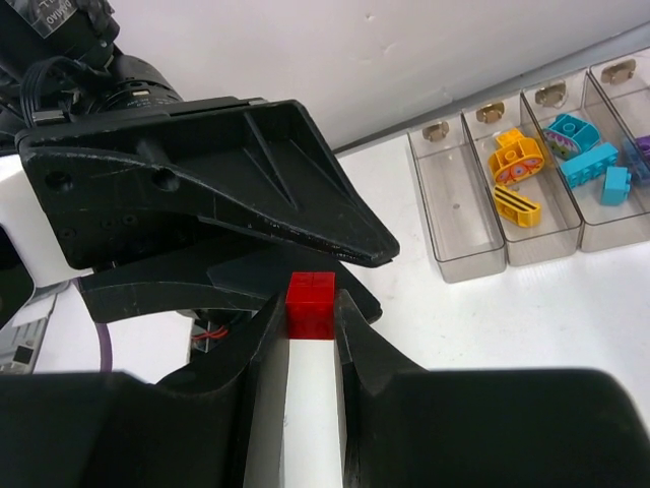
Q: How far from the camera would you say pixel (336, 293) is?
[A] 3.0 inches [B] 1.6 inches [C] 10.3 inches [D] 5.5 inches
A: D
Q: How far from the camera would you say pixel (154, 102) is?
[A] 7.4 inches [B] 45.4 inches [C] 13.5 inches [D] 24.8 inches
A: A
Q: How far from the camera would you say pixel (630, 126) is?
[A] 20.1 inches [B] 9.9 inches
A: A
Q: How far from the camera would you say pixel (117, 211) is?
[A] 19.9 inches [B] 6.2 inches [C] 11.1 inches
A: B
